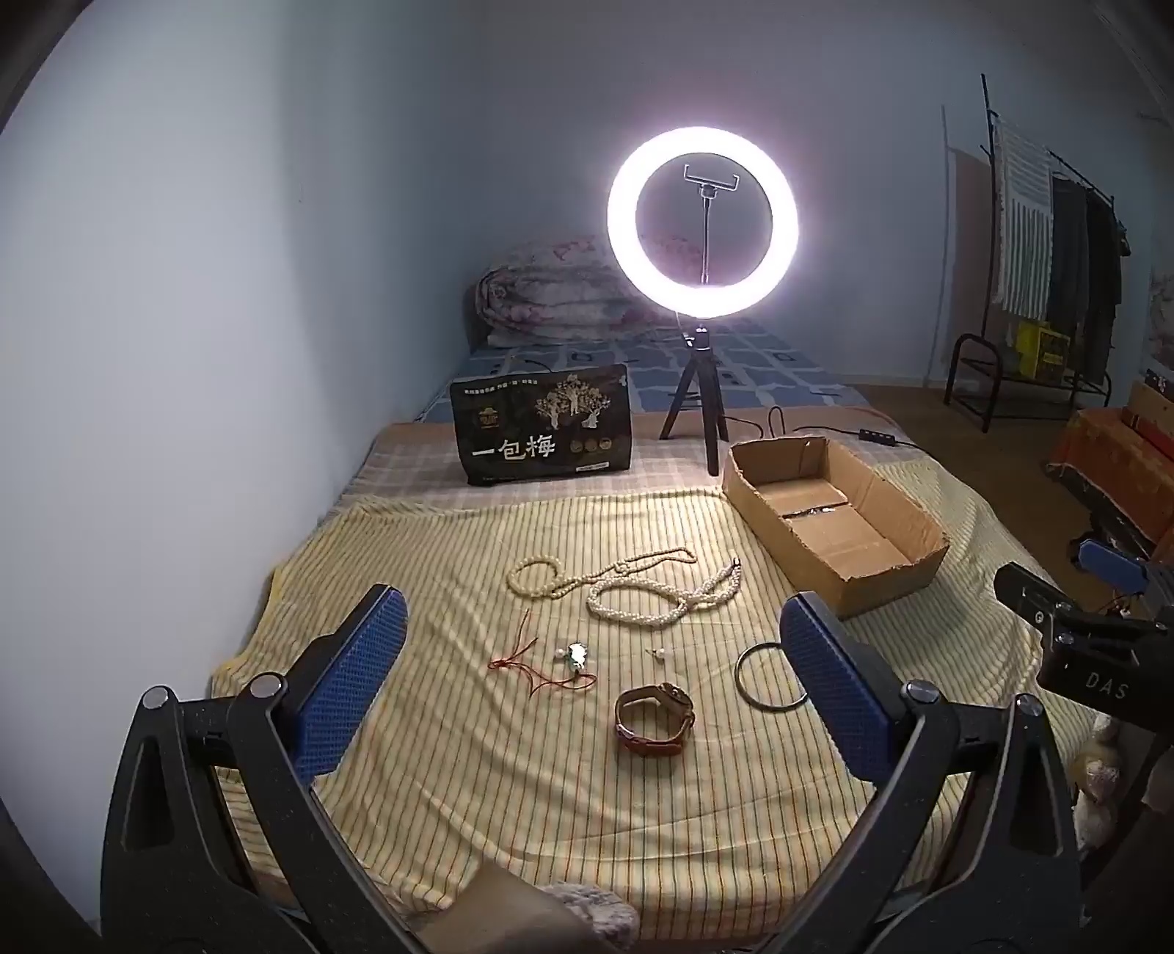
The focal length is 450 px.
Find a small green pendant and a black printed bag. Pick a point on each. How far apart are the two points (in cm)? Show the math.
Small green pendant: pixel (577, 655), depth ~ 35.7 cm
Black printed bag: pixel (541, 426), depth ~ 59.8 cm
Offset in the image plane ~ 21.7 cm
Depth offset = 59.8 - 35.7 = 24.1 cm
Straight-line distance = sqrt(offset in the image plane**2 + depth offset**2) = sqrt(21.7**2 + 24.1**2) = 32.4 cm
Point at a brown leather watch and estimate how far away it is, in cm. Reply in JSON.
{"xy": [654, 716], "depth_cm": 30.6}
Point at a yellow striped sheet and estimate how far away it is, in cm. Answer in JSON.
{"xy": [456, 778], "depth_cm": 25.7}
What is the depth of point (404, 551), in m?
0.478
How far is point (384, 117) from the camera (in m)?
0.624
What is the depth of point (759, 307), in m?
1.793
